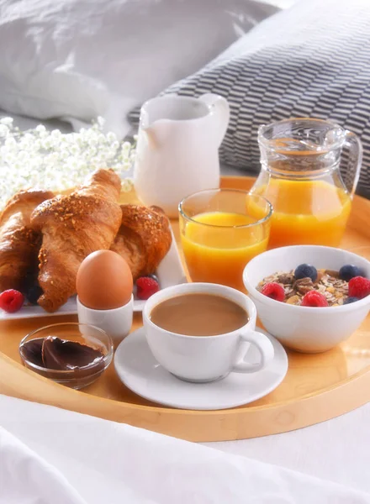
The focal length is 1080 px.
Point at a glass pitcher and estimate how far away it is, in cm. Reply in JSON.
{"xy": [307, 180], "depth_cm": 110.1}
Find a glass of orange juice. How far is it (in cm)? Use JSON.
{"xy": [223, 233], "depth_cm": 105.3}
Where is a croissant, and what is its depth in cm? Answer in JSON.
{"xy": [75, 233], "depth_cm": 102.8}
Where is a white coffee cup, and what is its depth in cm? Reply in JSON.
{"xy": [205, 347], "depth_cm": 88.5}
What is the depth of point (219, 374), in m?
0.91
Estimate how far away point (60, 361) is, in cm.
91.5
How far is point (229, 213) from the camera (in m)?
1.12
